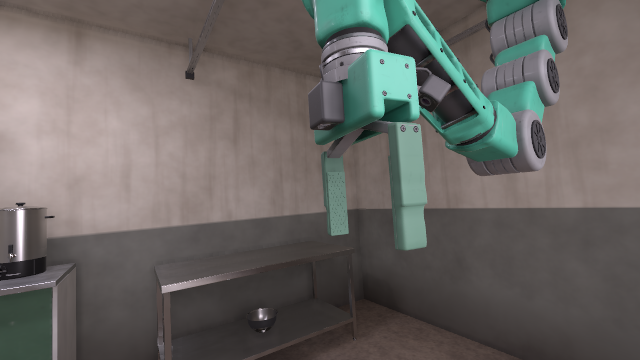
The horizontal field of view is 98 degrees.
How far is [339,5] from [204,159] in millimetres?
2519

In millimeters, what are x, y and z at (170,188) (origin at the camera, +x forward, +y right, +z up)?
(2356, -1265, -72)

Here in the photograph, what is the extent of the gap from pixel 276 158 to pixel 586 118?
7.972ft

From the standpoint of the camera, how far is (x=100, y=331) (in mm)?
2023

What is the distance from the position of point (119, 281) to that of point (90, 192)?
0.702 metres

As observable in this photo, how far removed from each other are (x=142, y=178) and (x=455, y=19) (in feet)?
9.577

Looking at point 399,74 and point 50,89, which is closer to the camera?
point 399,74

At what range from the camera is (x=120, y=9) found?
2003 mm

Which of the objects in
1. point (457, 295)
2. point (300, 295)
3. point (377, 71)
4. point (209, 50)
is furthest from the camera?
point (300, 295)

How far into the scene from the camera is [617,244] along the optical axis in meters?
1.616

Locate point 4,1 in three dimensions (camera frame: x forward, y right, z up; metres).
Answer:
(1.863, -2.110, 1.194)

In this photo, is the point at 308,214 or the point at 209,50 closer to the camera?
the point at 209,50

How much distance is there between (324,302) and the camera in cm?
283.5

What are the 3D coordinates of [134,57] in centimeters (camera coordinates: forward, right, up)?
(229.5, -152.9, 101.0)

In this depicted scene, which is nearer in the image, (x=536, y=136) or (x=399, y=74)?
(x=399, y=74)

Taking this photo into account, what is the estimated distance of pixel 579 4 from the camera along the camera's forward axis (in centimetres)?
173.8

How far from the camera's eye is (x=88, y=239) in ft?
6.667

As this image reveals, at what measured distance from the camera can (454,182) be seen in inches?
95.70

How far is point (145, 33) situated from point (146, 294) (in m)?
2.113

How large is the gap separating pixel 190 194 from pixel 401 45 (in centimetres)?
247.8

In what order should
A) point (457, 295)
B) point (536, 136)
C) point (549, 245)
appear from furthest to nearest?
point (457, 295) → point (549, 245) → point (536, 136)

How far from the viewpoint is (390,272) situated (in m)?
3.054

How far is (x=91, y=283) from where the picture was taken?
202.0cm
